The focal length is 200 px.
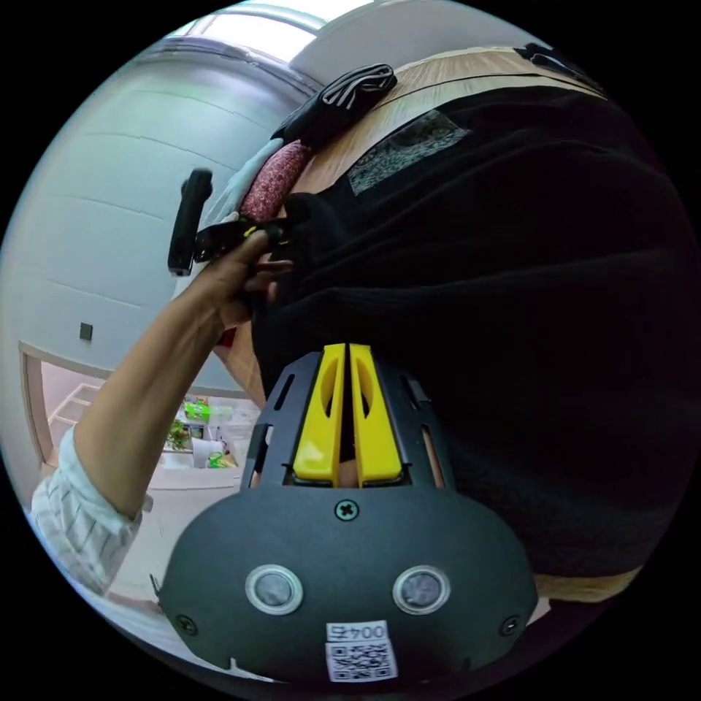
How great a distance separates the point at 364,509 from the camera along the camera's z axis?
0.150ft

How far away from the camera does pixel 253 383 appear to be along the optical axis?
41.1cm

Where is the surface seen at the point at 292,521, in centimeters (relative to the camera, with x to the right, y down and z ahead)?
(-1.6, 4.4, 4.3)

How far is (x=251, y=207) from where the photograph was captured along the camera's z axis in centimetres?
52.5

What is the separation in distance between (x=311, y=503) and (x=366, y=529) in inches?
0.64

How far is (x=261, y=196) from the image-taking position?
525 millimetres

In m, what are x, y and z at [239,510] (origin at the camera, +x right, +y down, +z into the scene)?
(-0.032, 0.044, 0.043)

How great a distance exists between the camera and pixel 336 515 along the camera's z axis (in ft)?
0.147

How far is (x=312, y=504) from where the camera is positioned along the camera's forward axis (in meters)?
0.046

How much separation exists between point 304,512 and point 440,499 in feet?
0.124

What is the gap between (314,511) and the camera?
0.045m

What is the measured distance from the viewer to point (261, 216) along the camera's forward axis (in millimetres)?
560

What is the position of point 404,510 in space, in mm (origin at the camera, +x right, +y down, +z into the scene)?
(14, 41, 45)

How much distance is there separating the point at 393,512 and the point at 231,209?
30.99 inches

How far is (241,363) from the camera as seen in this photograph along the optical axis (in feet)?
1.641
